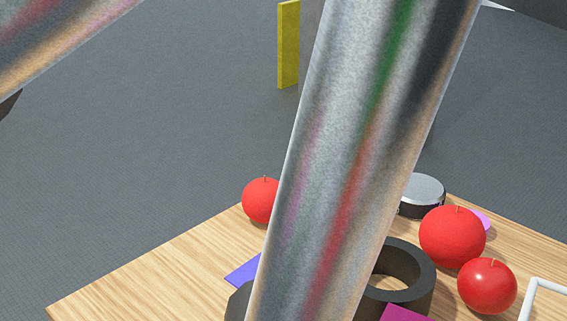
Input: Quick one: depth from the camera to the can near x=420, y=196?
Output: It's roughly 0.715 metres from the lens.
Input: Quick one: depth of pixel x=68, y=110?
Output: It's roughly 2.724 metres from the lens.
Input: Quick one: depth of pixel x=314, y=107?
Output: It's roughly 0.258 metres from the lens.
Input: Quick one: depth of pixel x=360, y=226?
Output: It's roughly 0.275 metres from the lens.
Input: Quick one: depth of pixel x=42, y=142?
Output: It's roughly 2.412 metres from the lens.
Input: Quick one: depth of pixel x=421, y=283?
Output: It's roughly 0.548 metres from the lens.
